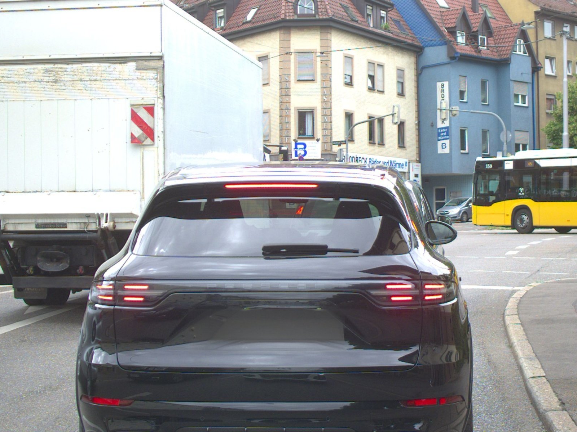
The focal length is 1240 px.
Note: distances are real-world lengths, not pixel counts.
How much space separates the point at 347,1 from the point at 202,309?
66.7m

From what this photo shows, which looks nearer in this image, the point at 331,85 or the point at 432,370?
the point at 432,370

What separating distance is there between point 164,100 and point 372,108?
59743 millimetres

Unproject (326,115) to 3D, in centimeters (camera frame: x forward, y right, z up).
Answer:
(6901, 214, 557)

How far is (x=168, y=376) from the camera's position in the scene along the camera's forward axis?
18.3 feet

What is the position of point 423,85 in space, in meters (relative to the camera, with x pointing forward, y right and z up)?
(77.99, 8.54, 8.18)

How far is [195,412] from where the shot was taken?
5735 millimetres

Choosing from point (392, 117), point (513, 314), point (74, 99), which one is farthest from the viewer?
point (392, 117)

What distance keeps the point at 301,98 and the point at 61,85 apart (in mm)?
55919

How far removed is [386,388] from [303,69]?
6403 centimetres

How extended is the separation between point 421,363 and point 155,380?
121cm

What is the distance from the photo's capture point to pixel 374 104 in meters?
72.4

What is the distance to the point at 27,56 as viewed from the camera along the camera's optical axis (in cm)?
1344

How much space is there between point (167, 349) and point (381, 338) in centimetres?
100

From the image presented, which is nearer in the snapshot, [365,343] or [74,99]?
[365,343]

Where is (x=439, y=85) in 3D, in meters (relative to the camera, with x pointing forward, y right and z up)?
(78.45, 9.58, 8.23)

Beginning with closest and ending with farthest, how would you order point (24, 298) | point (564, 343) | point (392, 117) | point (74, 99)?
point (564, 343) < point (74, 99) < point (24, 298) < point (392, 117)

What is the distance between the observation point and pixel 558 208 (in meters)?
44.7

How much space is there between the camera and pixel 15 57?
13.4 metres

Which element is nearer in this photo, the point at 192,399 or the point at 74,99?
the point at 192,399

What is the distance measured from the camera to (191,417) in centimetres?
561

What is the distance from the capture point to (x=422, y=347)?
5.61m

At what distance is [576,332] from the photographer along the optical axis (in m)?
11.8
